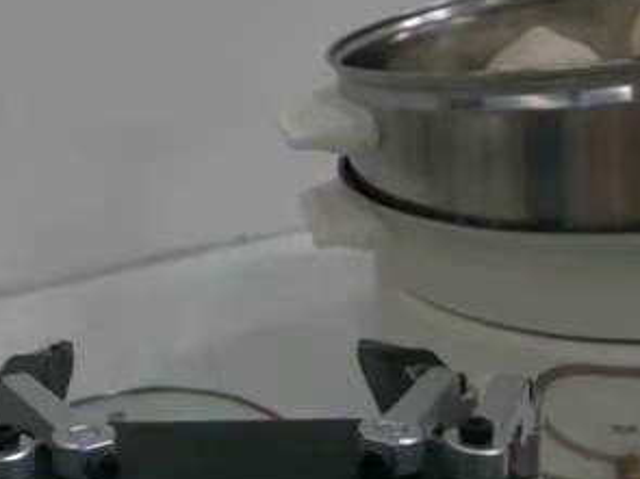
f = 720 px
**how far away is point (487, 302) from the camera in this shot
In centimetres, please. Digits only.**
37.5

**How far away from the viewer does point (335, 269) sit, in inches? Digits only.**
26.4

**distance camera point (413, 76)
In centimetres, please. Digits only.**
34.3

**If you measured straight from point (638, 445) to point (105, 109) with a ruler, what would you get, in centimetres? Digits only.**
52.7

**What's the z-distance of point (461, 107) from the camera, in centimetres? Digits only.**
33.2

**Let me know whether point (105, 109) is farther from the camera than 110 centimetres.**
No

